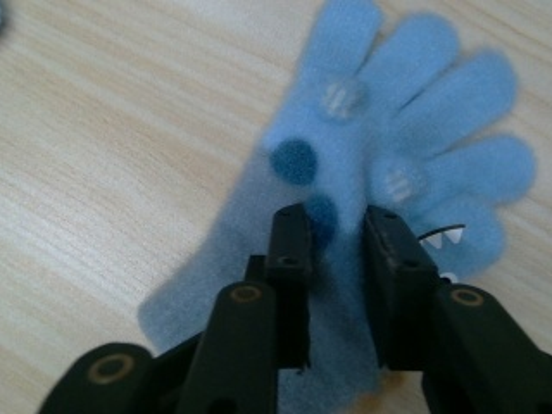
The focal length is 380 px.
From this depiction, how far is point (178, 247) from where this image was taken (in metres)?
0.115

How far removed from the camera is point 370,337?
0.289 ft

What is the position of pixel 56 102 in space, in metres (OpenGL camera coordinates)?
(-0.068, 0.032, -0.120)

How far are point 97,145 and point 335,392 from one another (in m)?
0.098

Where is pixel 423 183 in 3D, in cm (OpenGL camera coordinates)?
(3.6, 0.6, -8.9)

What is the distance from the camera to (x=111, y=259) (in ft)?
0.384

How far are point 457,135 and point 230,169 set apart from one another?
0.209 ft

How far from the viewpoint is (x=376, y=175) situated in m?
0.087

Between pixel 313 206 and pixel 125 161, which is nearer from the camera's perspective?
pixel 313 206

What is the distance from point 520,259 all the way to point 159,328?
107 mm

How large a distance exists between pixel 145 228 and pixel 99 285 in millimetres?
23

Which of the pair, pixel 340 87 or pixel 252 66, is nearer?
pixel 340 87

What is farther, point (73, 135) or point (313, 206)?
point (73, 135)

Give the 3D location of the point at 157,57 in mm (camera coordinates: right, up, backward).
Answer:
(-36, 46, -117)

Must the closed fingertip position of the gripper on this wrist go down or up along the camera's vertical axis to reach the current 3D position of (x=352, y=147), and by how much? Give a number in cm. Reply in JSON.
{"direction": "up", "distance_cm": 2.0}

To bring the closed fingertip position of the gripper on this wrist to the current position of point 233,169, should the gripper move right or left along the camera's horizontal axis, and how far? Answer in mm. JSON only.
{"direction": "left", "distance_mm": 27}

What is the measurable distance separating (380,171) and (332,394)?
0.053 meters

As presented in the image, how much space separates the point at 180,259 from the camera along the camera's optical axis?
0.115 metres

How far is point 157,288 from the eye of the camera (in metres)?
0.116

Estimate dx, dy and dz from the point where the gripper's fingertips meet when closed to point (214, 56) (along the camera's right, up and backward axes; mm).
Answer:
(-34, 53, -4)

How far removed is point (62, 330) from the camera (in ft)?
0.387

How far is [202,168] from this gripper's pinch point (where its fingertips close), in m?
0.041

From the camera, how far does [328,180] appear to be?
3.46 inches

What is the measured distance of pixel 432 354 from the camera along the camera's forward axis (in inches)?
2.54

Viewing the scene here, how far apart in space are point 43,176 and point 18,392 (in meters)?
0.067
